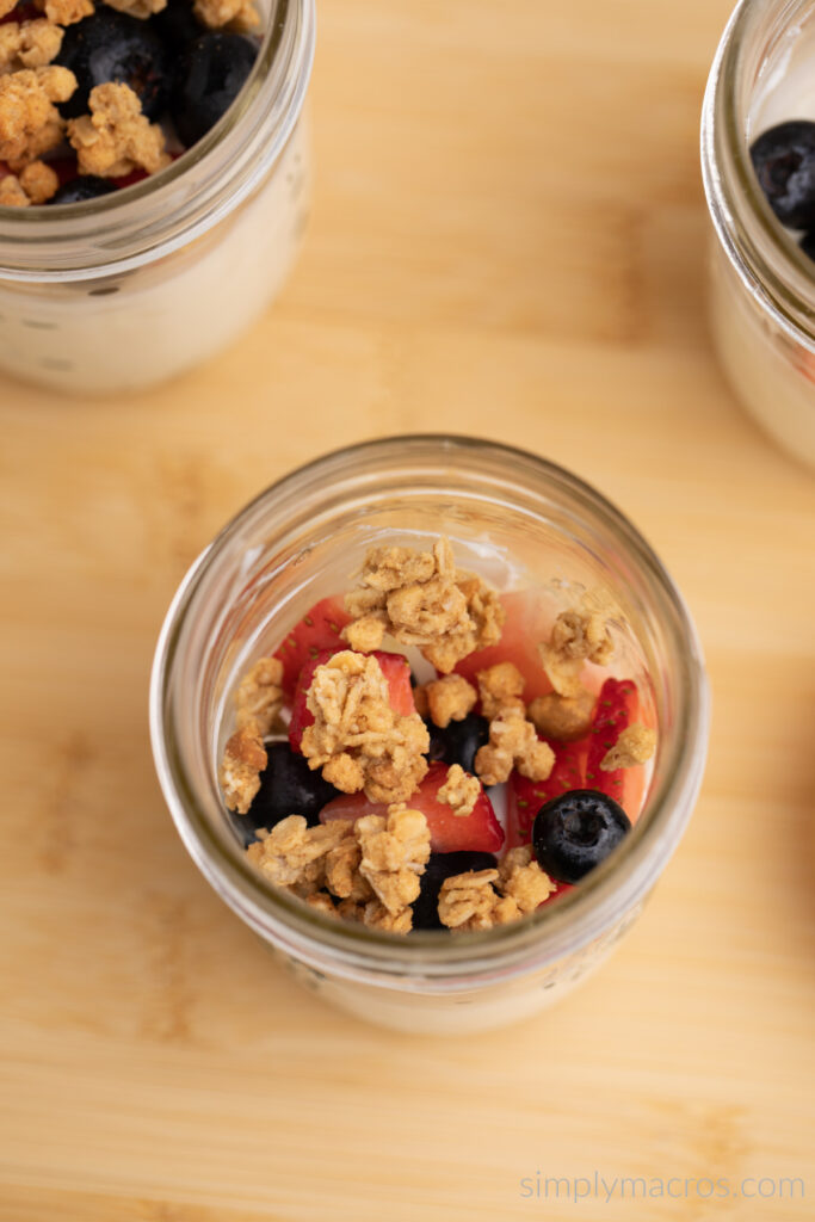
Seen from the camera, the fruit and granola topping at pixel (437,752) lies at a depth of 32 centimetres.
The range from the camera to the jar rim at pixel (428,948) is 28 centimetres.
The oat granola piece at pixel (423,605) sits 32 centimetres from the camera.
Straight-line distance, the oat granola piece at pixel (423,605) to the jar rim at pixel (428,948): 6 centimetres.
From the lens, the blueberry at pixel (116,60) is about 34 centimetres away.
The estimated depth of the sliced strawberry at pixel (436,815) from the camera is 31 centimetres.
The z-distance from the camera to pixel (264,230) is 36 centimetres.
